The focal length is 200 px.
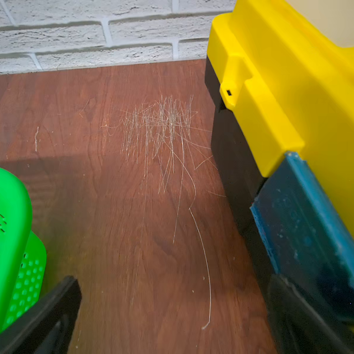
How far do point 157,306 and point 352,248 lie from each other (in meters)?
0.17

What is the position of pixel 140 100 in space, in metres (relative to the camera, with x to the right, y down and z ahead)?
(-0.064, -0.124, 0.344)

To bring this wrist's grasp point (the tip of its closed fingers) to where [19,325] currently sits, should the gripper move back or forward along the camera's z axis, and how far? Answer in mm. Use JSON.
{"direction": "back", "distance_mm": 36}

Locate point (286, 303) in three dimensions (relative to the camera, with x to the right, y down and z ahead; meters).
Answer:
(0.044, 0.048, 0.080)

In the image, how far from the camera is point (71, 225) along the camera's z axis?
0.777 ft

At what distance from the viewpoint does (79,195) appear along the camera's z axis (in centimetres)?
25.7

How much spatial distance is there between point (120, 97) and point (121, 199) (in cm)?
19.1

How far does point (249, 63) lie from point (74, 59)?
430 millimetres

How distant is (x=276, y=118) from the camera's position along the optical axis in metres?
0.11

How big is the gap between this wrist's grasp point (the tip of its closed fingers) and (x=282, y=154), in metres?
0.08

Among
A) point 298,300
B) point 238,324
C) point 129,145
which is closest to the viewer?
point 298,300

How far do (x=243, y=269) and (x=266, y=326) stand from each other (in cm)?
4.6

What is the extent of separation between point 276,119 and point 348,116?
0.113 ft

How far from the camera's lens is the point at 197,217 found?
23.2 cm

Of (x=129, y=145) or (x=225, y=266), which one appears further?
(x=129, y=145)

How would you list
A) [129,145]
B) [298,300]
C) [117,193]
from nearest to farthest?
[298,300], [117,193], [129,145]

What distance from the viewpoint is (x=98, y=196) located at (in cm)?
25.4

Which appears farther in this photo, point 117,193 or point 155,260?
point 117,193

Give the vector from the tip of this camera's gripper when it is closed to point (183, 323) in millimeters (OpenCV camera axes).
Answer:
(5, 76, 88)

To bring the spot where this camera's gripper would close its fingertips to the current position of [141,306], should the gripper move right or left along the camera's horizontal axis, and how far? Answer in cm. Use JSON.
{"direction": "left", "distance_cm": 3.5}

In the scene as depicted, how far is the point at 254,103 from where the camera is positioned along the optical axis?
11.9 centimetres

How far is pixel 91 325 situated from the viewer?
0.610 feet

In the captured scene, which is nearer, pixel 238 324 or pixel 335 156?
pixel 335 156

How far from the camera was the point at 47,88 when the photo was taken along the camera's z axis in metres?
0.38

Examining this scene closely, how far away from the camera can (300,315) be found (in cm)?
7.4

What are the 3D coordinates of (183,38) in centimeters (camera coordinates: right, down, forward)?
(1.4, -28.5, 43.6)

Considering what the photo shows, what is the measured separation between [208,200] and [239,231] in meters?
0.05
